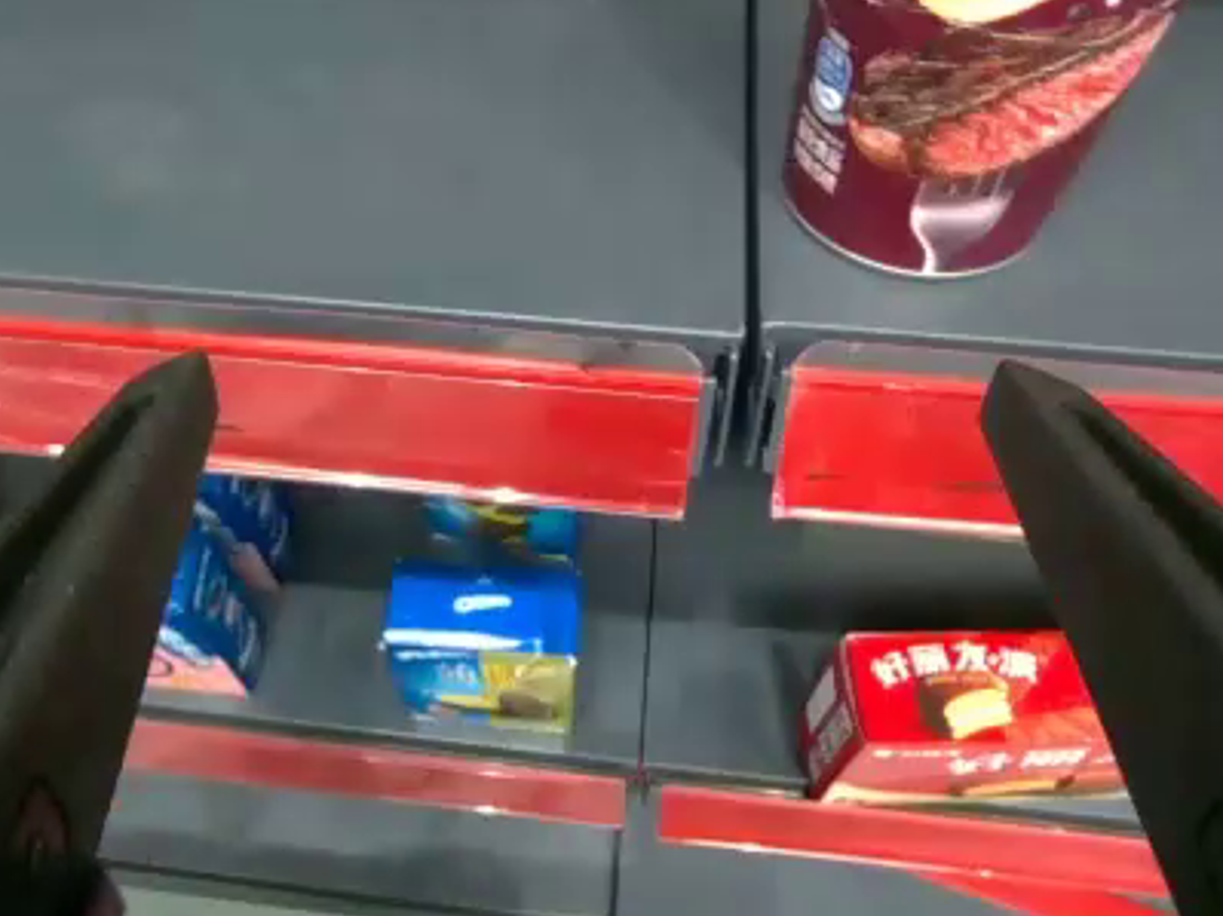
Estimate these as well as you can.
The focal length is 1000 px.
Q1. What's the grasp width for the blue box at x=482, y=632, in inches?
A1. I'd estimate 3.5 in.

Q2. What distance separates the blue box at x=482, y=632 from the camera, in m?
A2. 0.459 m or so.

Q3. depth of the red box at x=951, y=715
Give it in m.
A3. Maybe 0.454 m.

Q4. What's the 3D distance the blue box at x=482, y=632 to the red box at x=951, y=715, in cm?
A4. It comes to 21.7 cm.

